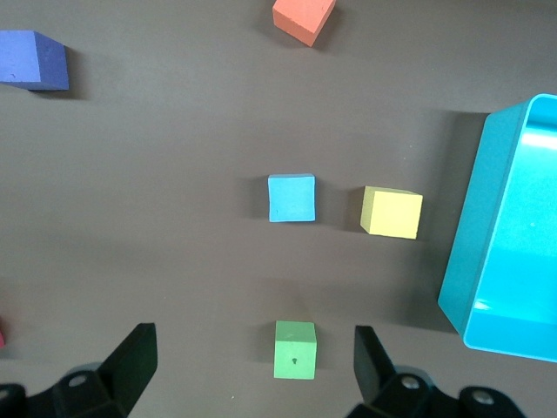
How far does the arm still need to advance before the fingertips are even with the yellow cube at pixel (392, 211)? 28.5 centimetres
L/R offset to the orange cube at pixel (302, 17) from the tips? 4.0 centimetres to the right
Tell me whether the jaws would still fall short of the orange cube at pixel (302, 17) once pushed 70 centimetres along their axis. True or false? false
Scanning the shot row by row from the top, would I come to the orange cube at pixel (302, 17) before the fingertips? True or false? true
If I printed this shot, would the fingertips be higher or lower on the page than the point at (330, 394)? higher
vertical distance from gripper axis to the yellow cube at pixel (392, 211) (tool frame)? 2.6 centimetres up
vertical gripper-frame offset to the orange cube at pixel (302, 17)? 26.7 centimetres up
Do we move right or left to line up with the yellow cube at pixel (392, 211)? right
